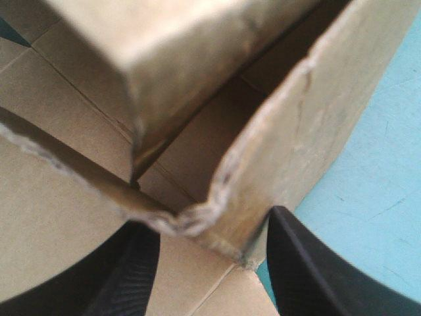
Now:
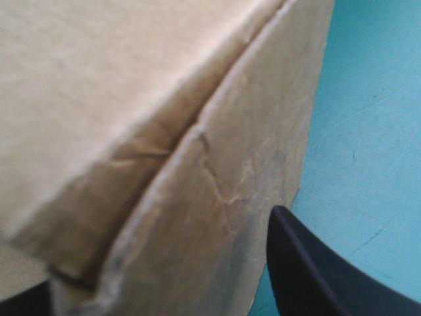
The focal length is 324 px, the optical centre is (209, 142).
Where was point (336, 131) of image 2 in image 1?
[372, 101]
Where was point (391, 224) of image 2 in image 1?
[415, 195]
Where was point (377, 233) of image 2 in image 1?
[400, 201]
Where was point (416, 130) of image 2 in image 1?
out of view
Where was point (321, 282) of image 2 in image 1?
on the gripper
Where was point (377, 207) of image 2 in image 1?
[403, 178]
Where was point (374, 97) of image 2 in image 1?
[414, 71]
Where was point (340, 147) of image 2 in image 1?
[374, 116]
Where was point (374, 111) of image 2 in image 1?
[413, 85]
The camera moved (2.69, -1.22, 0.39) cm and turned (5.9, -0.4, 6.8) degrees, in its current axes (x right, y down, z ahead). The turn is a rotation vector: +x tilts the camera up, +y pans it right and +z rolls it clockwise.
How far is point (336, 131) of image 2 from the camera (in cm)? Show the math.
Same point in image 1: (372, 101)
Lens distortion: small
Without the rotation = (372, 101) rotated by (-5.9, 0.4, -6.8) degrees = (369, 115)
Shift in x = 369 - 336 = 33 px
Pixels from centre = 369 - 209 = 160 px
Depth = (focal length × move right - pixels from centre × move ahead) / shift = (324 × 2.69 - 160 × 0.39) / 33 = (871.56 - 62.4) / 33 = 809.16 / 33 = 24.5 cm
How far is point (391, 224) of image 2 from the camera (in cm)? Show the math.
Same point in image 1: (415, 195)
Lens distortion: small
Without the rotation = (415, 195) rotated by (-5.9, 0.4, -6.8) degrees = (429, 204)
Shift in x = 429 - 391 = 38 px
Pixels from centre = 429 - 209 = 220 px
Depth = (focal length × move right - pixels from centre × move ahead) / shift = (324 × 2.69 - 220 × 0.39) / 38 = (871.56 - 85.8) / 38 = 785.76 / 38 = 20.7 cm
